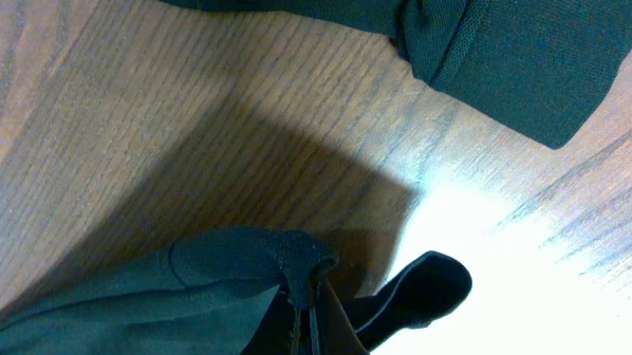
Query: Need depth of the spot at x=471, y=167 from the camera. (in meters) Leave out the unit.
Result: 0.169
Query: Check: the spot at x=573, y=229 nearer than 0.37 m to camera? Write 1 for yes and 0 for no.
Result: 1
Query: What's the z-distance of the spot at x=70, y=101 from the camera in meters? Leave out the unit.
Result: 0.168
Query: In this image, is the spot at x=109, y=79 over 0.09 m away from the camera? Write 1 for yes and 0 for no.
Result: 1
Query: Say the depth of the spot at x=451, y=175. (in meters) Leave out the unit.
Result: 0.170
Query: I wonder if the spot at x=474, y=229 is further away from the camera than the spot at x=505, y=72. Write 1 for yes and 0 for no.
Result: 1
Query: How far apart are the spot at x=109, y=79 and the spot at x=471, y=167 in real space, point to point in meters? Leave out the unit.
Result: 0.183
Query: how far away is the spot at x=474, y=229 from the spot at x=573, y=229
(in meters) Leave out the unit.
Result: 0.049
